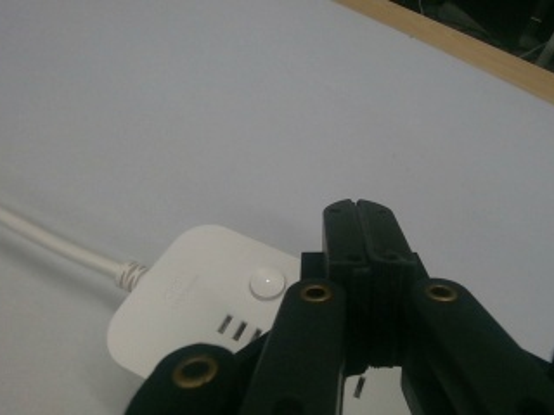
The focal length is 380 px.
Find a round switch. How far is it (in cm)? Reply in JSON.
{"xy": [269, 280], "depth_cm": 15.2}
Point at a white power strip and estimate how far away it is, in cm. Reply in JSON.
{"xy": [205, 298], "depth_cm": 14.6}
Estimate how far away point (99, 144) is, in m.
0.233
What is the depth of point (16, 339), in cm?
15.9
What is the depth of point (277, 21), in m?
0.348
